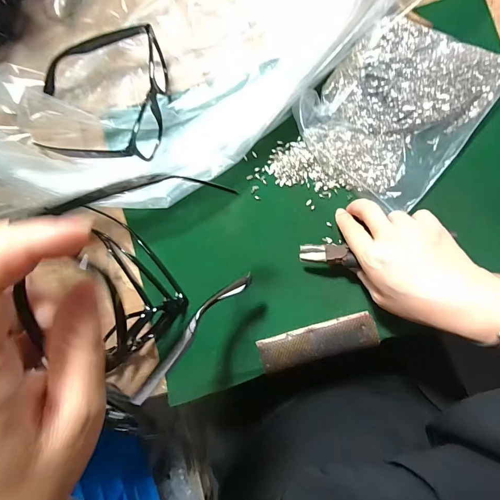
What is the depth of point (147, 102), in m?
0.30
